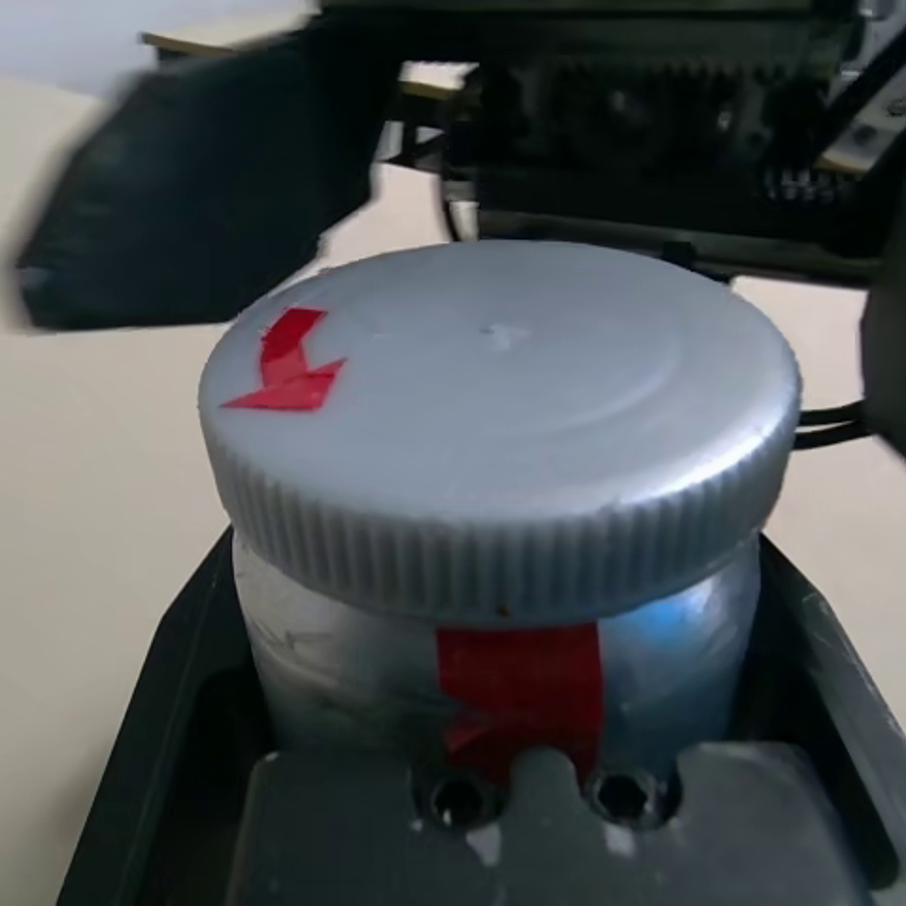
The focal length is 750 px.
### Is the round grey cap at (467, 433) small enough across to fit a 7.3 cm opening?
Yes.

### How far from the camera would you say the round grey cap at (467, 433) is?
2.5 in.

